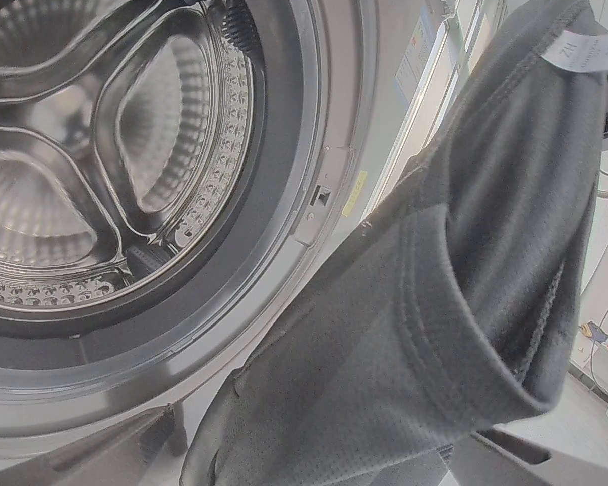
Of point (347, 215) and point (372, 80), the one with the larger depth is point (347, 215).
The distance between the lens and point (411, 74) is 10.4 inches.
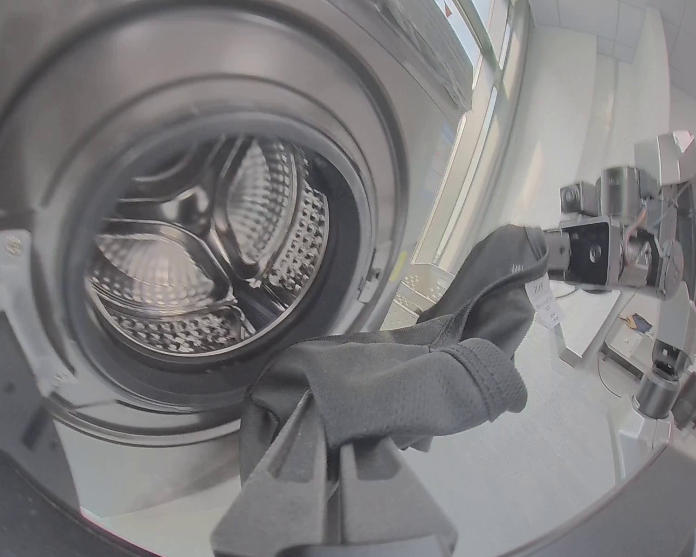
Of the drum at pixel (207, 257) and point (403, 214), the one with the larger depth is the drum at pixel (207, 257).
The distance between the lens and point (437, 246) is 79.6 inches.
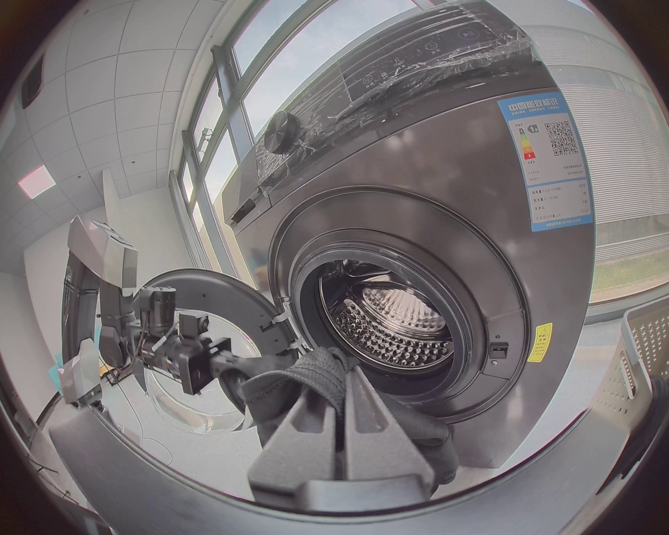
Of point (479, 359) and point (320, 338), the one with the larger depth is point (320, 338).
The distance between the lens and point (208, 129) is 57.5 inches.
